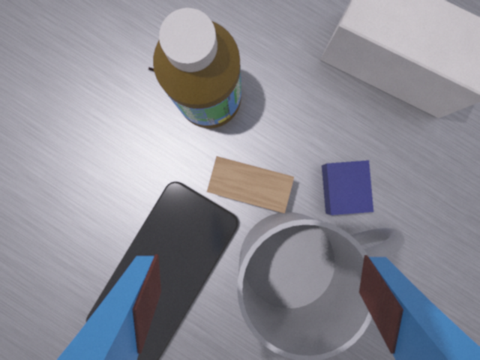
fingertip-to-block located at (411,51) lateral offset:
11.0 centimeters to the right.
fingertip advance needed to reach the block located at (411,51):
13.4 centimeters.
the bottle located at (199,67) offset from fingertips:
3.0 centimeters to the left / 7.5 centimeters up / 8.6 centimeters forward.
